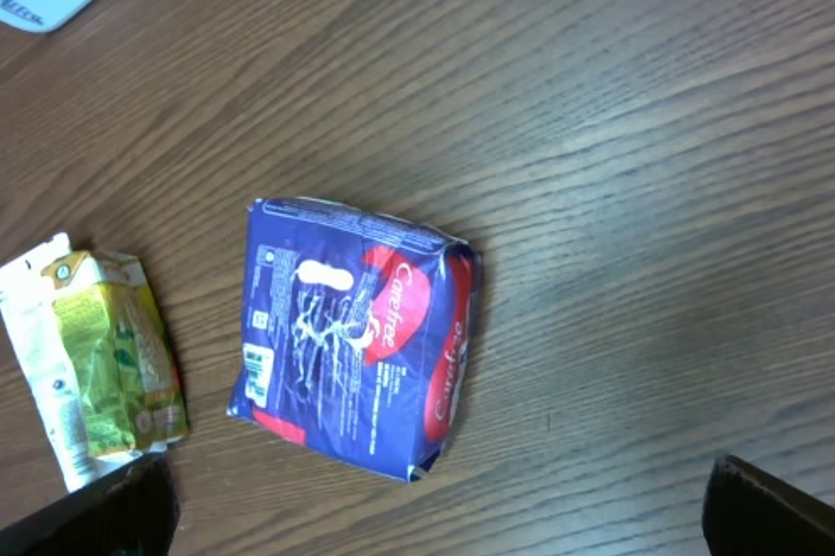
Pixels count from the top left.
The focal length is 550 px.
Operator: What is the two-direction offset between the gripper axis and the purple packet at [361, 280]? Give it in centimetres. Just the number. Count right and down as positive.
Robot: -3.8, 3.8
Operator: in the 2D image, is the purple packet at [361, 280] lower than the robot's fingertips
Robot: no
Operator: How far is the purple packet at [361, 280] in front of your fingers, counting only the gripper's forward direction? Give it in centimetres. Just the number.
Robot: 17.1
